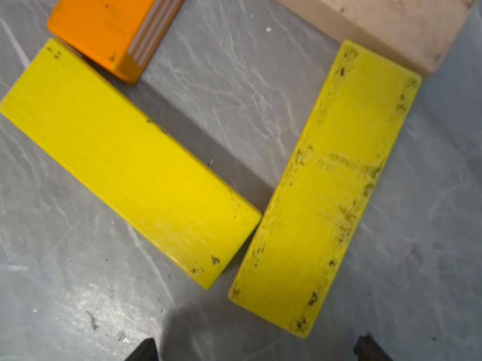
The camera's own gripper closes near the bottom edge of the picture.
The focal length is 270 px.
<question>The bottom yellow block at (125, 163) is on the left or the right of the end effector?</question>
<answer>left</answer>
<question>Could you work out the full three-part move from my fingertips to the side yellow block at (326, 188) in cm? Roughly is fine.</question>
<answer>2 centimeters right, 5 centimeters up, 2 centimeters forward</answer>
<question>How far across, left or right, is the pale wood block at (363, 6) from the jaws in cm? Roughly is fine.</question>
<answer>3 centimeters right</answer>
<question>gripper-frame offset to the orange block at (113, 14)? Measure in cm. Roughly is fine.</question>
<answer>5 centimeters left, 10 centimeters up, 4 centimeters forward</answer>
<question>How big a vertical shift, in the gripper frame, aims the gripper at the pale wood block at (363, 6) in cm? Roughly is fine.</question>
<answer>10 centimeters up</answer>
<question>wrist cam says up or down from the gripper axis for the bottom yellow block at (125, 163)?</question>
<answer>up</answer>
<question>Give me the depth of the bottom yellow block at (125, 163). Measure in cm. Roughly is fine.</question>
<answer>9 centimeters</answer>
